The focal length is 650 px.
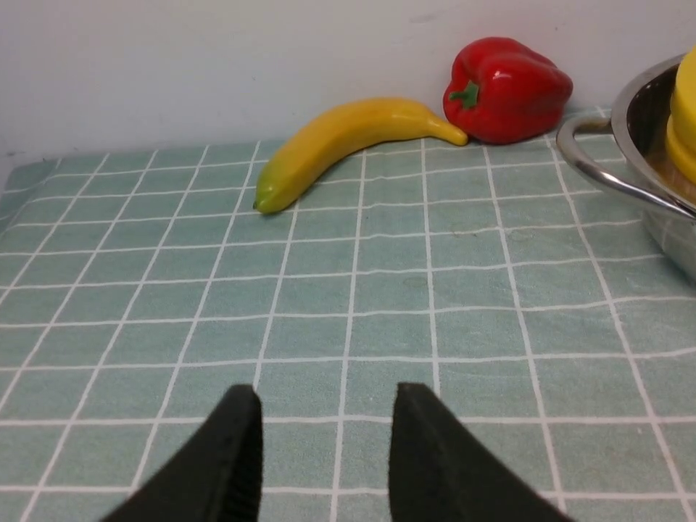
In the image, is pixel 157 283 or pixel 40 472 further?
pixel 157 283

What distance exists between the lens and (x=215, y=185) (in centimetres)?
50.1

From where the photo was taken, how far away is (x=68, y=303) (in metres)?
0.399

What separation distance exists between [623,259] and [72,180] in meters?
0.418

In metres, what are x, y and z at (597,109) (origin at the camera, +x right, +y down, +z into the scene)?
(0.197, -0.120, 0.534)

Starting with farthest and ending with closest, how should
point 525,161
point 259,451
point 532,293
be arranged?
point 525,161, point 532,293, point 259,451

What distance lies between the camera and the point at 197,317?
37.8cm

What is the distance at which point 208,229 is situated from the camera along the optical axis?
45.1cm

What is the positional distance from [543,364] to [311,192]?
0.220 metres

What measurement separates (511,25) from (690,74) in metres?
0.175

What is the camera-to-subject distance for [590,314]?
0.349 meters

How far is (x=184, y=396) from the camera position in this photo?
0.328m

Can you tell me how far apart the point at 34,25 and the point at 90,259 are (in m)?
0.208

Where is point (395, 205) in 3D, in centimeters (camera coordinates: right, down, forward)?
(3.2, -3.8, 45.2)

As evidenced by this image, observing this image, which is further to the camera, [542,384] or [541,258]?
[541,258]

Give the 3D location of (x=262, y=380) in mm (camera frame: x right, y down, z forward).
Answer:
(-44, 61, 333)

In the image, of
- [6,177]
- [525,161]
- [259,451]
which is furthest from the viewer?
[6,177]

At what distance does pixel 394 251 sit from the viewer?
40.9 centimetres

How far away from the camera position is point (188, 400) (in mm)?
325

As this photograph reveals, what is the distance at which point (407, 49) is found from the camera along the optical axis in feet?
1.690

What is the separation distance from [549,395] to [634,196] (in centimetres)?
10.7

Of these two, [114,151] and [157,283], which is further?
[114,151]

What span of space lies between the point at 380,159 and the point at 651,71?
188 millimetres
